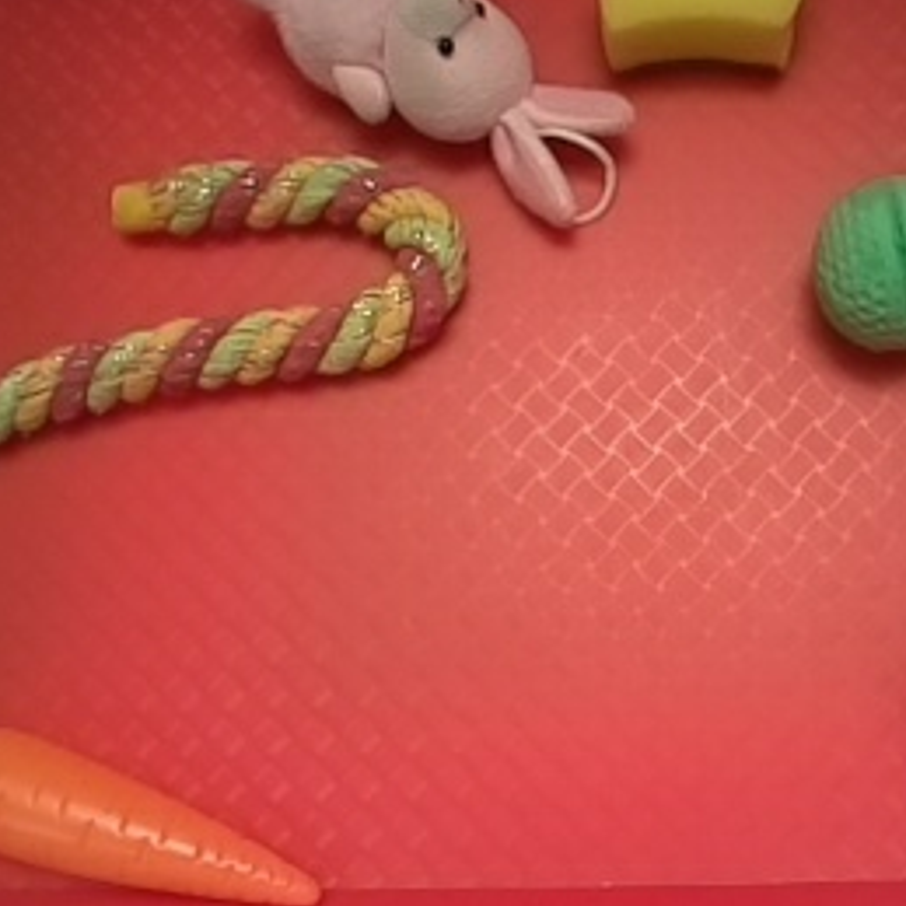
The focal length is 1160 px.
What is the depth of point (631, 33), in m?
0.291
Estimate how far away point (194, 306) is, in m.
0.311
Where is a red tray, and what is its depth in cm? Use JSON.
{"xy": [582, 764], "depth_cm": 29.4}
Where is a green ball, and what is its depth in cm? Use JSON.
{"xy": [897, 264], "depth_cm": 27.0}
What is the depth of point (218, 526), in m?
0.304
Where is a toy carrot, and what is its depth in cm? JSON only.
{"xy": [89, 816], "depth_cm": 28.1}
